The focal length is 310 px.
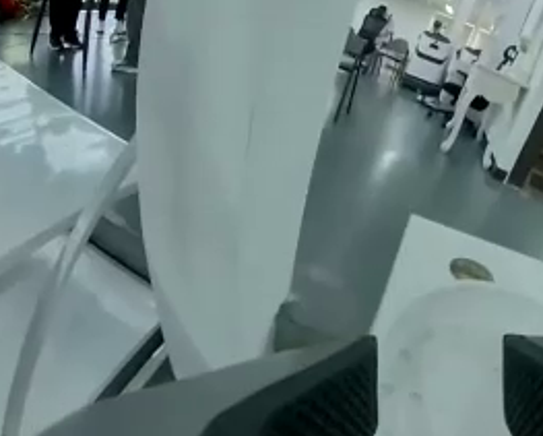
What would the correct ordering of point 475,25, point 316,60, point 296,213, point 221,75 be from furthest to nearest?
point 475,25 → point 296,213 → point 316,60 → point 221,75

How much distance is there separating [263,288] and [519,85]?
2.28m

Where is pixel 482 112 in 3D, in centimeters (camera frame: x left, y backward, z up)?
(-219.7, -273.0, 118.6)

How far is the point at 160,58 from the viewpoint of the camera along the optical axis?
0.42 meters

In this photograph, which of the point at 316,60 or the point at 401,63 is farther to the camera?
the point at 401,63

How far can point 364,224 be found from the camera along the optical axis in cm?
133.2

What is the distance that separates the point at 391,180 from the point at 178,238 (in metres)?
1.40

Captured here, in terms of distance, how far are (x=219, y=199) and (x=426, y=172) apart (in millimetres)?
1746

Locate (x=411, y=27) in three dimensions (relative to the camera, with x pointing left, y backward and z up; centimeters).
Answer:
(-209.9, -441.4, 330.8)

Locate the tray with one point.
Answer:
[438,434]

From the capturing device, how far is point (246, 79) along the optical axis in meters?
0.36

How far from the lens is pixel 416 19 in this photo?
4328mm

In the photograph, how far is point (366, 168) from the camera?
5.803 ft

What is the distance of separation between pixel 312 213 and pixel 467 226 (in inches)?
32.33

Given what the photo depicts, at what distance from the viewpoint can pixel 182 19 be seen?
37.8cm

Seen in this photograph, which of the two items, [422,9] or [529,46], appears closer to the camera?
[529,46]

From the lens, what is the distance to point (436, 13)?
13.458 ft

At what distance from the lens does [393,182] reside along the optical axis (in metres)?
1.67
